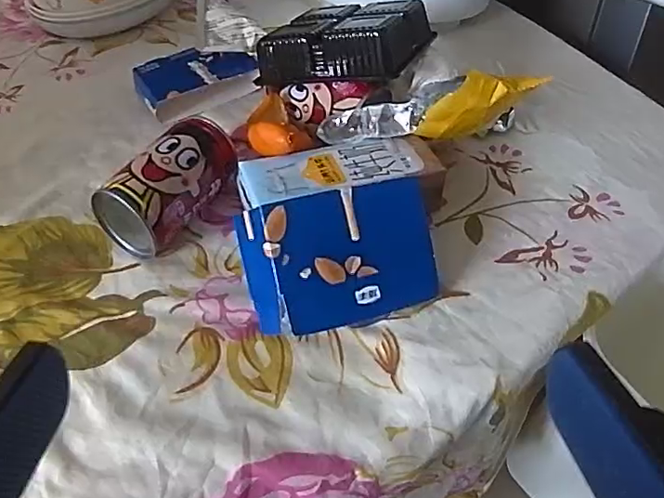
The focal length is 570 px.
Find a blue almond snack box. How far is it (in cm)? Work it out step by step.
Pixel: (332, 225)
Edges: (240, 255), (428, 217)
Apparent span = √((428 − 240)² + (255 − 217)²) = 192 px
Actual span ≈ 10.3 cm
Depth = focal length × actual span / apparent span = 570 × 10.3 / 192 = 30.6 cm
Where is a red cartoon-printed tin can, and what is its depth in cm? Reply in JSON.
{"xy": [147, 203], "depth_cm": 30.7}
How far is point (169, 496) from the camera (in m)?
0.232
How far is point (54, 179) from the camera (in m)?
0.379
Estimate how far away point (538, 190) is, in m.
0.384
